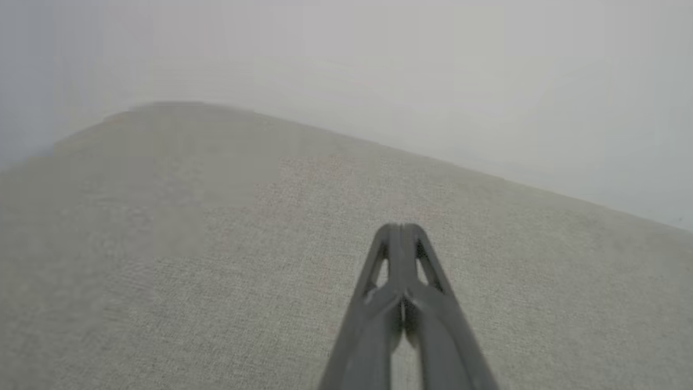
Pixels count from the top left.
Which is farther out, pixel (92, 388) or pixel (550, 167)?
pixel (550, 167)

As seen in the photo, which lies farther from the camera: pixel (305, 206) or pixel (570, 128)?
pixel (570, 128)

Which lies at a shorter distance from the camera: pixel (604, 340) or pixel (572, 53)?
pixel (604, 340)

